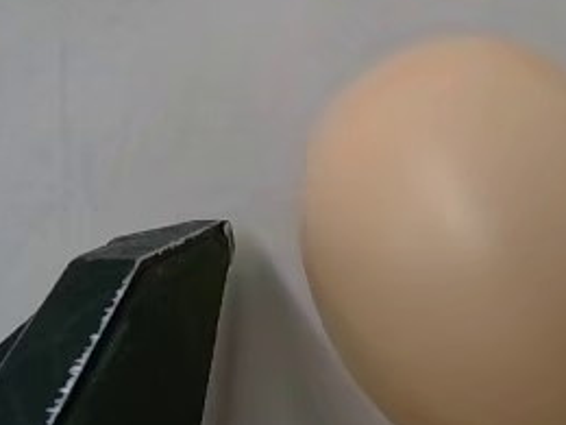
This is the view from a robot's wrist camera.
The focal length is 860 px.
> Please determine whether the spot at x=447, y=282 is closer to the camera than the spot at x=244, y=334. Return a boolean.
True
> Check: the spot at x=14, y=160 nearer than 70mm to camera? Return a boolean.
False
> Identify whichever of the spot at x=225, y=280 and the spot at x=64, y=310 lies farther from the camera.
The spot at x=225, y=280
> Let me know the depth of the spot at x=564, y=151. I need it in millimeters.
82mm
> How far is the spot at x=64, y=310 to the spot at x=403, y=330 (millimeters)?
30mm
